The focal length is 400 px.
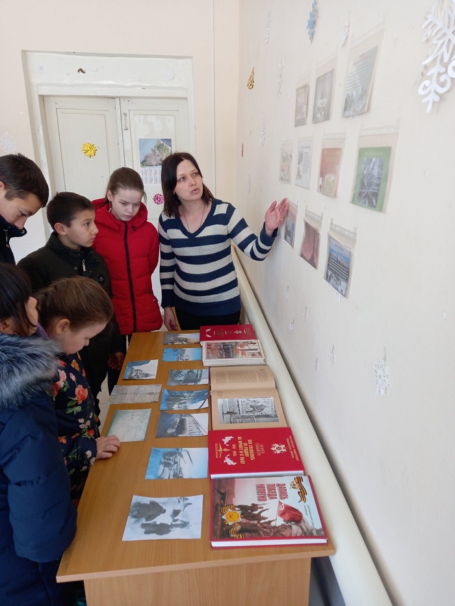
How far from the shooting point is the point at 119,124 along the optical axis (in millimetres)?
3369

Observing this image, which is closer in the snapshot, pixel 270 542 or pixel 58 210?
pixel 270 542

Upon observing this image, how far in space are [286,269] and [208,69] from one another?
2.42 metres

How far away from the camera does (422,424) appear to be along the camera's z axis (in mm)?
606

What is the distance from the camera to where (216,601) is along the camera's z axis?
2.98 ft

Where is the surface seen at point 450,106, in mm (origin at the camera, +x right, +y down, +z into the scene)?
(291, -256, 521)

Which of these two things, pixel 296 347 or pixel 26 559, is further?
pixel 296 347

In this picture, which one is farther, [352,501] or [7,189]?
[7,189]

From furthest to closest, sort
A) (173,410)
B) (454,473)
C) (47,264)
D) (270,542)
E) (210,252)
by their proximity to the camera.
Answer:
(210,252) → (47,264) → (173,410) → (270,542) → (454,473)

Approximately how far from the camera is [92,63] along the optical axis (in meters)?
3.09

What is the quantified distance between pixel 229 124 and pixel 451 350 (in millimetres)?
3166

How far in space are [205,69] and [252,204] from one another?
5.10 feet

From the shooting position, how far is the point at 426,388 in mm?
591

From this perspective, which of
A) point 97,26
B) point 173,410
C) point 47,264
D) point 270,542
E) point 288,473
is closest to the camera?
point 270,542

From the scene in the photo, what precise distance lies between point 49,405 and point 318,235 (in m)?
0.78

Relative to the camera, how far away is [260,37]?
196 centimetres

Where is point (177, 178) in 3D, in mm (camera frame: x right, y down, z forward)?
(-217, -537, 1722)

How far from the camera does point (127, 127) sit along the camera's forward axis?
338cm

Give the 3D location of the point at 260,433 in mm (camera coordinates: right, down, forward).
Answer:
(94, 374, 1145)

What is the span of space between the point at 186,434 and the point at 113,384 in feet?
3.68

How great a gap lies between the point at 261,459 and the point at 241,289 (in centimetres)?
145

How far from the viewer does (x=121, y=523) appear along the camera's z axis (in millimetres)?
905

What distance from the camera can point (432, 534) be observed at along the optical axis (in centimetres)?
59
